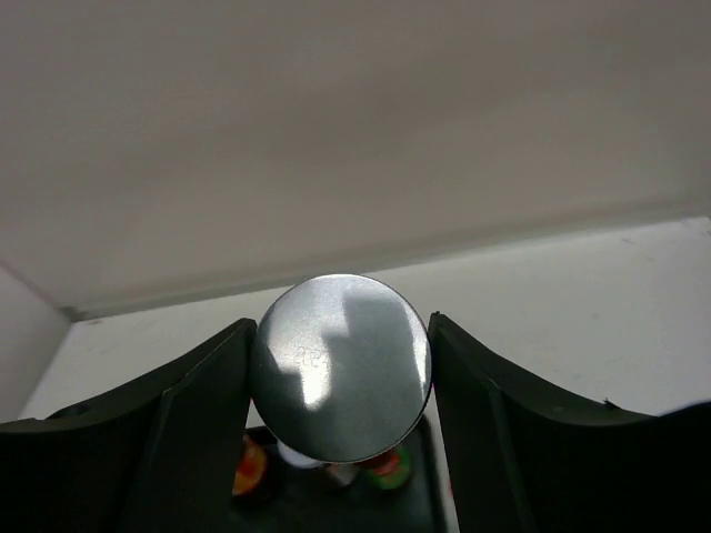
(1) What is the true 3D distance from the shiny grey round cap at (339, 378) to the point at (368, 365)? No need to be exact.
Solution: 1 centimeter
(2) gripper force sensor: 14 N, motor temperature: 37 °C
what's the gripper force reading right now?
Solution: the gripper force reads 14 N.
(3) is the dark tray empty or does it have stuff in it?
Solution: it has a few colourful things in it.
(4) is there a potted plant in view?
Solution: no, there's no potted plant in view.
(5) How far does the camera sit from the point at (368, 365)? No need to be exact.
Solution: 13 centimeters
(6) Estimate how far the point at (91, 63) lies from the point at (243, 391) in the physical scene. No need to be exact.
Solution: 52 centimeters
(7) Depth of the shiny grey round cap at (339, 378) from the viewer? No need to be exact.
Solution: 13 centimeters
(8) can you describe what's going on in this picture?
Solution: a black gripper has a round object with a shiny grey metallic top between its two fingers. below it is a dark tray with some colourful items in it, on a pale surface next to a plain pale wall.
